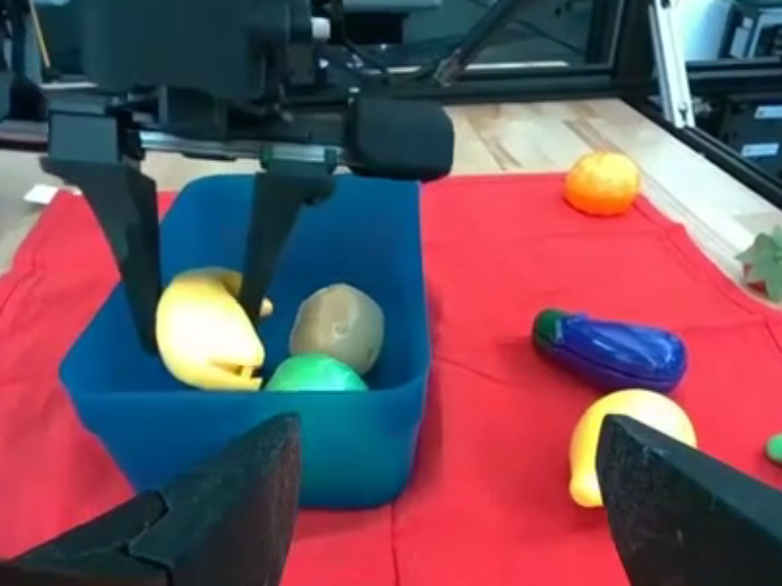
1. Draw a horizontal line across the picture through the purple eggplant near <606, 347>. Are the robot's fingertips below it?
Yes.
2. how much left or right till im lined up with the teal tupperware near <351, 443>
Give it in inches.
Probably 1.0in to the left.
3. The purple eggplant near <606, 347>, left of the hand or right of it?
Easy: right.
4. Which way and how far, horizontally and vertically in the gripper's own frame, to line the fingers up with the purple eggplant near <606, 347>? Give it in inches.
It's 3.3in to the right and 1.9in down.
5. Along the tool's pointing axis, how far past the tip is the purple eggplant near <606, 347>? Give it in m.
It's 0.170m.
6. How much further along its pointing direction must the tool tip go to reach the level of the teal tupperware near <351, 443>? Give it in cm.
About 9.3cm, forward only.
